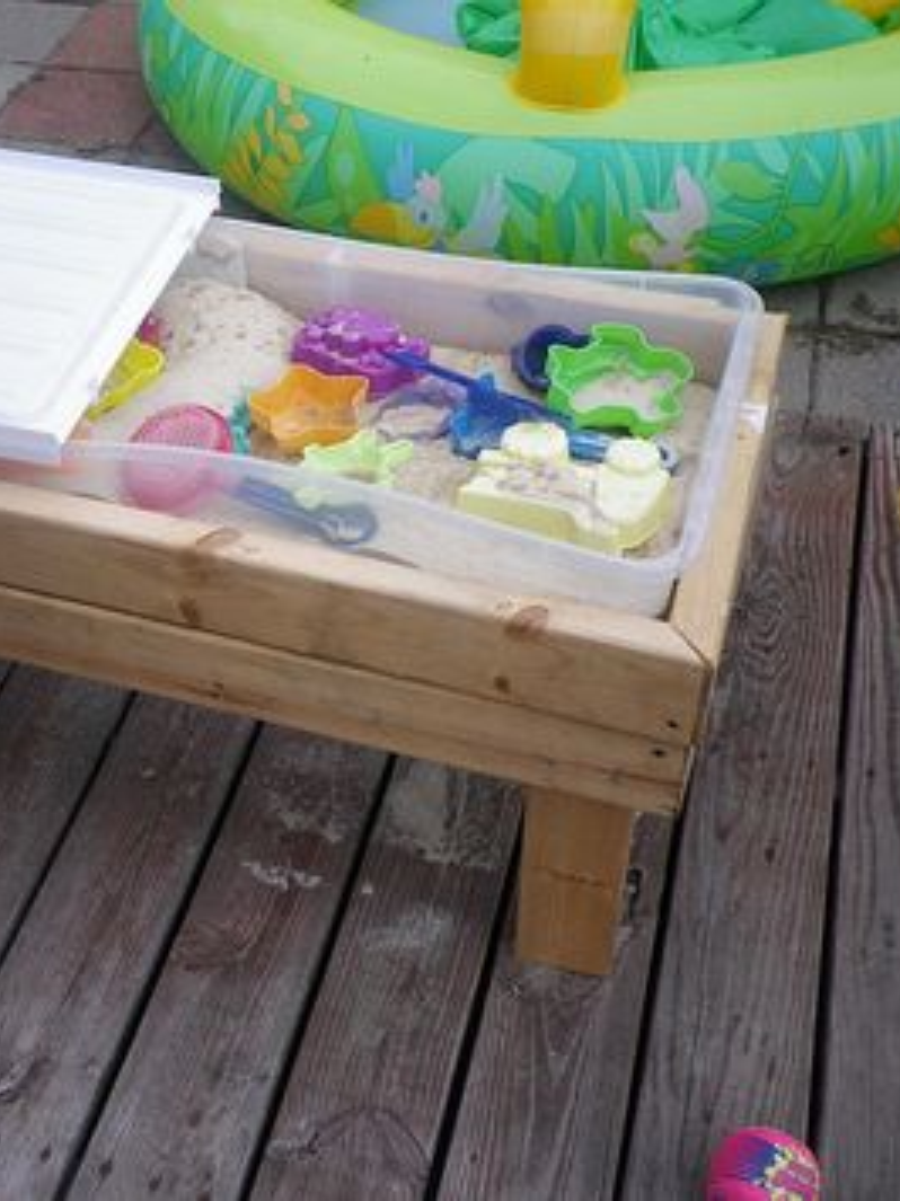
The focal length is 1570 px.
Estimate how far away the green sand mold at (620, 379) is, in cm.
143.9
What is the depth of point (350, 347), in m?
1.51
